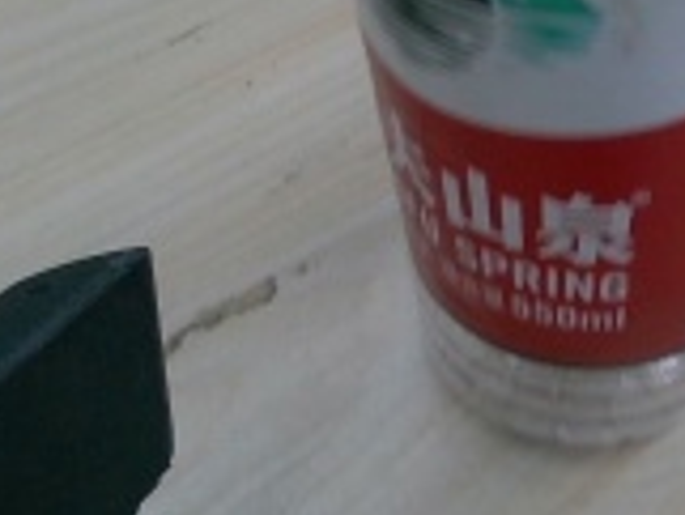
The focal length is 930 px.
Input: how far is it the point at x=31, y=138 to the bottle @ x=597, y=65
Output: 6.9 inches
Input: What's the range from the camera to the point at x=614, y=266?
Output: 4.4 inches
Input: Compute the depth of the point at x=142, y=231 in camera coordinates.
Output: 8.3 inches
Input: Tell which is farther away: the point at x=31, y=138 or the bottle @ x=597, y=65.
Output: the point at x=31, y=138
